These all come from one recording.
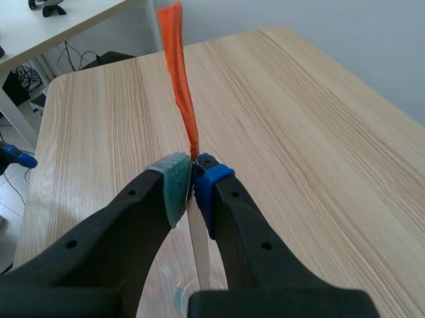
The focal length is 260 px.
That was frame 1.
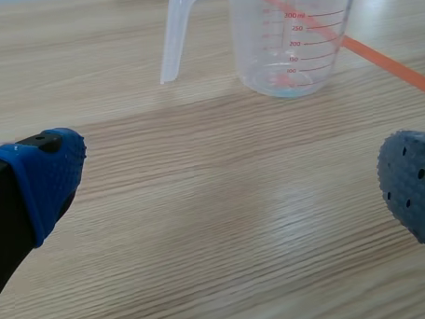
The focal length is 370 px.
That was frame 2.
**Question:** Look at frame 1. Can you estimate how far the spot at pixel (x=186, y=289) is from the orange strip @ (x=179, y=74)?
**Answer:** 244 mm

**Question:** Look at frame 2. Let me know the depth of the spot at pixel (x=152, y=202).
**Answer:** 196 mm

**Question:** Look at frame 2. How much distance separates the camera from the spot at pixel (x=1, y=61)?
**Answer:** 354 mm

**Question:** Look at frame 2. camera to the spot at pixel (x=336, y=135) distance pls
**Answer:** 242 mm

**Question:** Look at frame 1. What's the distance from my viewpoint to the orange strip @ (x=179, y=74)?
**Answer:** 113 mm

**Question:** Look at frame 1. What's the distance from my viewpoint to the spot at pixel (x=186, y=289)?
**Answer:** 278 mm

